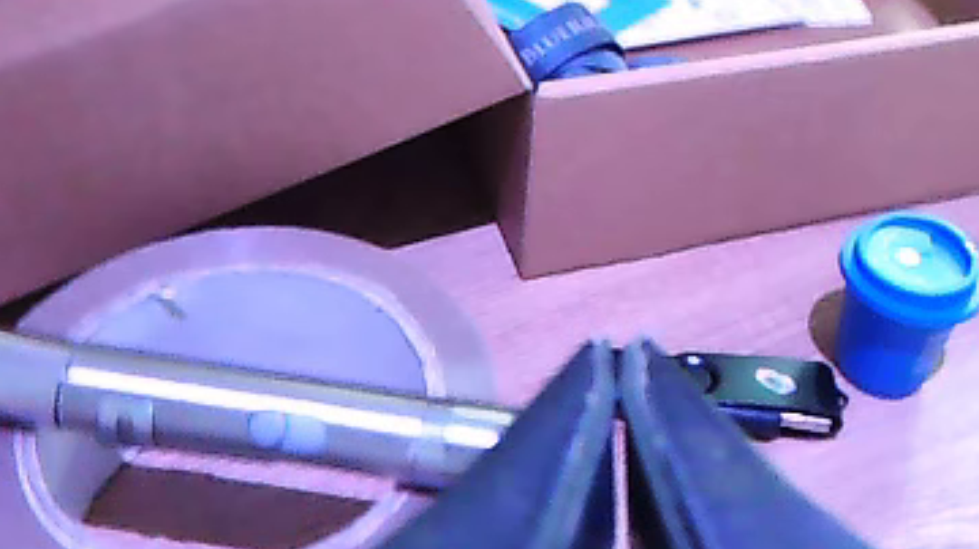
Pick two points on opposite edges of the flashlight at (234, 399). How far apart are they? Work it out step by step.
Physical size ≈ 1.6 cm
Edges: (226, 454), (239, 368)
Size in the image = √((239 - 226)² + (454 - 368)²) = 87 px
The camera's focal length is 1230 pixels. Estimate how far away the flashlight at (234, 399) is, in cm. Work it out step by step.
Depth = focal length · physical size / size in the image = 1230 · 1.6 / 87 = 22.6 cm
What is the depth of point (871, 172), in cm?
38.3
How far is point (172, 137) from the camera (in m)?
0.291
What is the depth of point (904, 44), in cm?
35.2
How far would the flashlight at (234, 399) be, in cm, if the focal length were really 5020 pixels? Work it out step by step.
Depth = focal length · physical size / size in the image = 5020 · 1.6 / 87 = 92.3 cm
